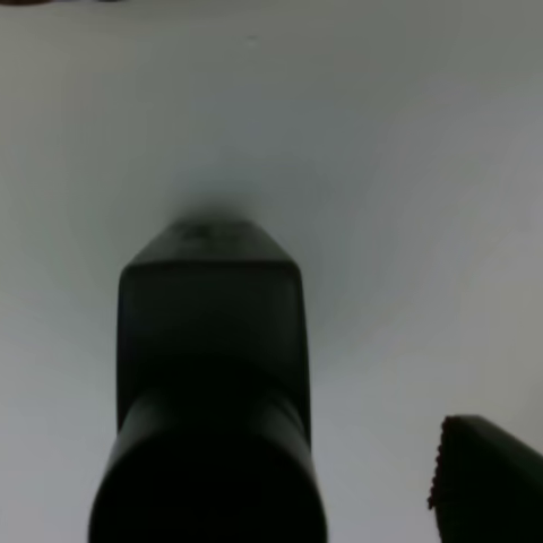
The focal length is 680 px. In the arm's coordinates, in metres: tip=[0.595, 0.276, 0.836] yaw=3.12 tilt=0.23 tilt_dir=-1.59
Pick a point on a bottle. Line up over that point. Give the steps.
Bottle: pixel (213, 339)
Going straight down, the gripper lands at: (214, 443)
Offset right in the image ≈ 0.001 m
Offset up in the image ≈ 0.015 m
Image right, in the arm's axes = (cos(yaw), sin(yaw)) = (cos(3.12), sin(3.12)) = (-1.000, 0.022)
Image up, in the arm's axes = (-sin(yaw), cos(yaw)) = (-0.022, -1.000)
Move = offset right × image right + offset up × image up = 0.001 × (-1.000, 0.022) + 0.015 × (-0.022, -1.000) = (-0.001, -0.015) m
New position = tip + move = (0.595, 0.276) + (-0.001, -0.015) = (0.594, 0.261) m
Distance to move = √((-0.001)² + (-0.015)²) = 0.015 m
Lined up to begin with (within 0.02 m)? 0.015 < 0.02, so yes
